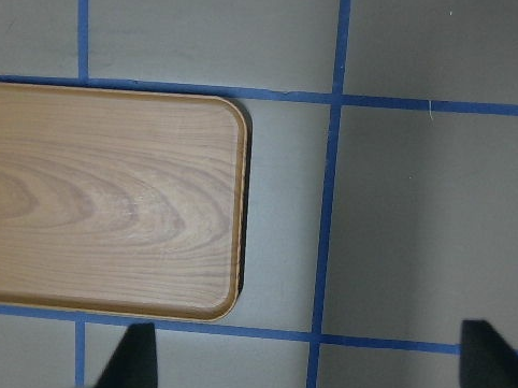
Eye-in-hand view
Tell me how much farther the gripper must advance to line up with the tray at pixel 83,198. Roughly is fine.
13 in.

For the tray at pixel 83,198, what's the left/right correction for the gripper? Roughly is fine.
8 in to the left.

